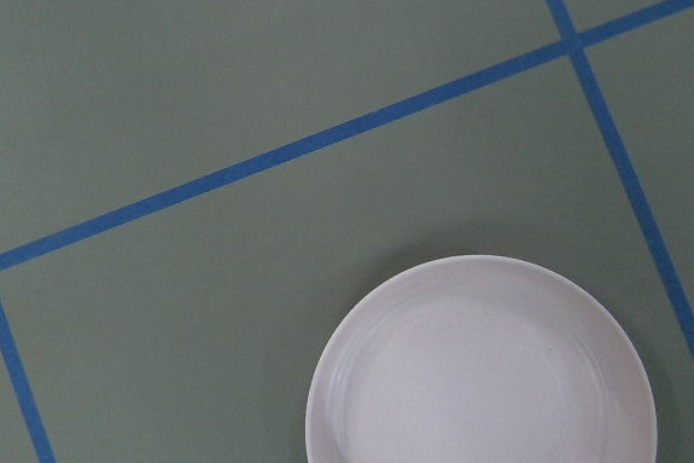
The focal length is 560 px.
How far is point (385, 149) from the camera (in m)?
0.353
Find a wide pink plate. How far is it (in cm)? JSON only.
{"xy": [483, 388], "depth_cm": 34.1}
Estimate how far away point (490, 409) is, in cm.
34.1
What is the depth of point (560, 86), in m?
0.352
